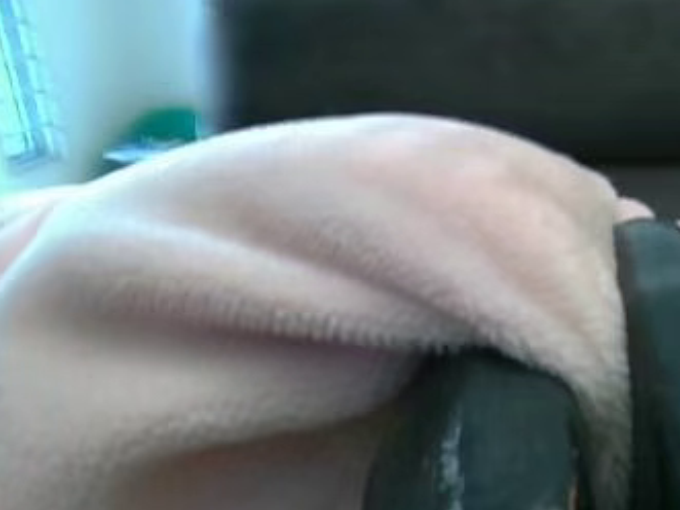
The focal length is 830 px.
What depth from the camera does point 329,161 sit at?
7.9cm

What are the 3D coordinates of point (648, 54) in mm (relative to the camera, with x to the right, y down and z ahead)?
(314, -205, 823)

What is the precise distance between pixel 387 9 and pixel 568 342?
2.824 feet

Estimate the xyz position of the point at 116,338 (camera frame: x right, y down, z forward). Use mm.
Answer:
(-20, 8, 80)

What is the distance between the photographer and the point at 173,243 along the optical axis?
80 millimetres

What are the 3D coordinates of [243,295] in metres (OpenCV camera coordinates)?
(-0.008, 0.004, 0.074)

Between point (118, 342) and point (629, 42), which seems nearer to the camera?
point (118, 342)

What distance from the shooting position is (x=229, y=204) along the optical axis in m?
0.081

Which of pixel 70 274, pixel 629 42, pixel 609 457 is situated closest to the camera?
pixel 609 457

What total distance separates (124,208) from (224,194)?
0.012 metres

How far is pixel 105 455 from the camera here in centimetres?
7.6

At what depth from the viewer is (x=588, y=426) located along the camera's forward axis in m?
0.063

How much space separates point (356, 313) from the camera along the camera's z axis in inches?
2.76

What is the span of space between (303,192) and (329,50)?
2.815 ft

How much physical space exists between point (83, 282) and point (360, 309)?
2.8 cm

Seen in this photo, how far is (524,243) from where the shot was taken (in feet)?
0.230

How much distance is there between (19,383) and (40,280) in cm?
1.0

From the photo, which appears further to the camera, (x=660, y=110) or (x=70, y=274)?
(x=660, y=110)

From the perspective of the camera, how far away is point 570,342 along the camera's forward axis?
0.065 metres

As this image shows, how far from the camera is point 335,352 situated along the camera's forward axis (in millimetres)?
72

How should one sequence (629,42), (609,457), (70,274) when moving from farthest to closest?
1. (629,42)
2. (70,274)
3. (609,457)

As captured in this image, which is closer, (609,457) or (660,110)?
(609,457)

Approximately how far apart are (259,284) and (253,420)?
0.039 feet
